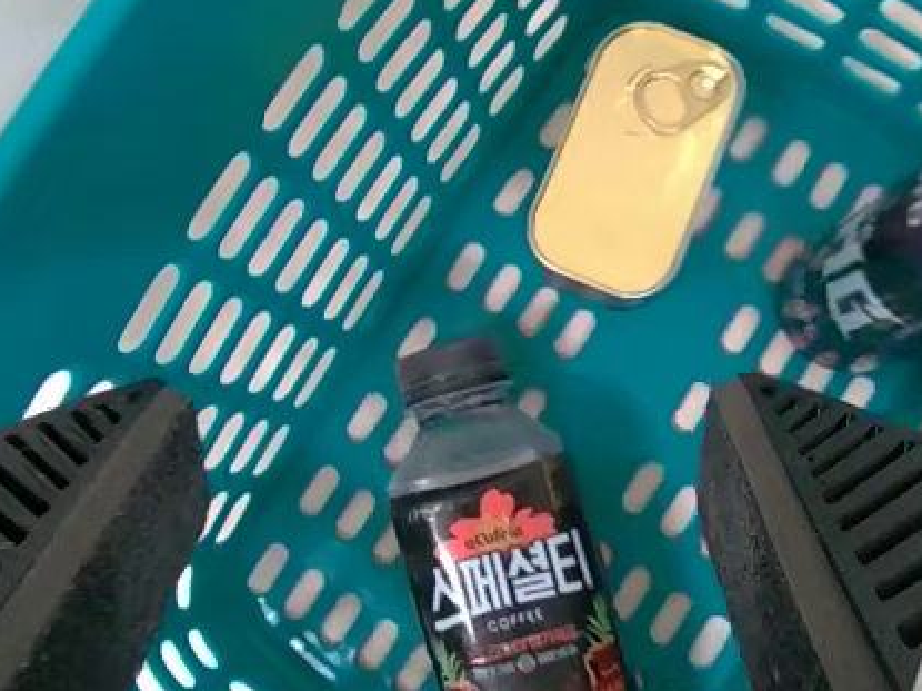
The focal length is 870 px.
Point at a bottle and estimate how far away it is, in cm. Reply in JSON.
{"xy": [525, 638], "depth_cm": 27.5}
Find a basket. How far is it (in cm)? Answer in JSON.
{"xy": [69, 172], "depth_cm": 17.1}
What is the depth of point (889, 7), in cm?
30.5
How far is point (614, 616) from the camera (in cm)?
29.1
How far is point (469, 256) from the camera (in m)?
0.36
